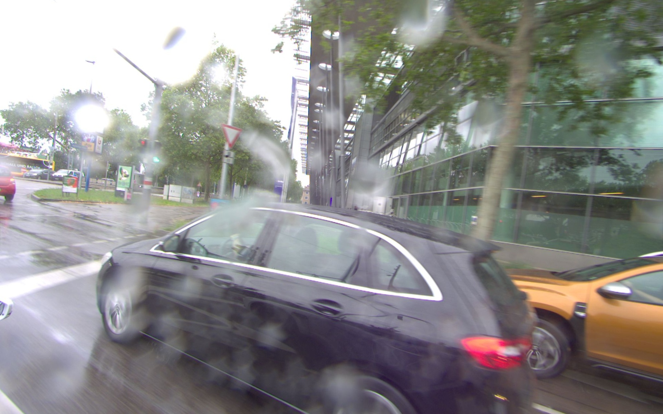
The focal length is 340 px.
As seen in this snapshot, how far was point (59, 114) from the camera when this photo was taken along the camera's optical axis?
60.8 meters

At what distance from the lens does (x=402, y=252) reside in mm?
2016

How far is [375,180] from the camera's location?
44.1m

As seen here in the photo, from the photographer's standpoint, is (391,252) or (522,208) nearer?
(391,252)

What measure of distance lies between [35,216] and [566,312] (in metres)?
14.4

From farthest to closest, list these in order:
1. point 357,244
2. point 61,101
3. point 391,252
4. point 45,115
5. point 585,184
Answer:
point 61,101 → point 45,115 → point 585,184 → point 391,252 → point 357,244

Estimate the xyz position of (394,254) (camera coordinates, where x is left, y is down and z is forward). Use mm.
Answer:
(-372, 220, 2057)

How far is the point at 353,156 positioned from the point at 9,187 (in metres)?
48.7

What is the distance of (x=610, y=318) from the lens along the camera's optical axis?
3.64 m

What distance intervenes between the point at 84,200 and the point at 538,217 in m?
23.4

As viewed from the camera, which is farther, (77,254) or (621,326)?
(77,254)

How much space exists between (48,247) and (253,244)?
6642 mm

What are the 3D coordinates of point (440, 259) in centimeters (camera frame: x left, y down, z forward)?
(-60, 23, 189)

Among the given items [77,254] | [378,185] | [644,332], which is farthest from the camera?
[378,185]

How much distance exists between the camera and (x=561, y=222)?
15.1 metres

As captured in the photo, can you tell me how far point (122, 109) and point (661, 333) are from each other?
9303 centimetres

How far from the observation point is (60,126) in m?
61.9

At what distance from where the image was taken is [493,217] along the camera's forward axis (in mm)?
8025

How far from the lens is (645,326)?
11.5 ft

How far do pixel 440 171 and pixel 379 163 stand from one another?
21110 mm

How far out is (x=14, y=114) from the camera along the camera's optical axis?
57.2m

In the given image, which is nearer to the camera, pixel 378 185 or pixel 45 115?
pixel 378 185

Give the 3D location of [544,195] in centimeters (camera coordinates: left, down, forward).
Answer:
(-961, -93, 1548)
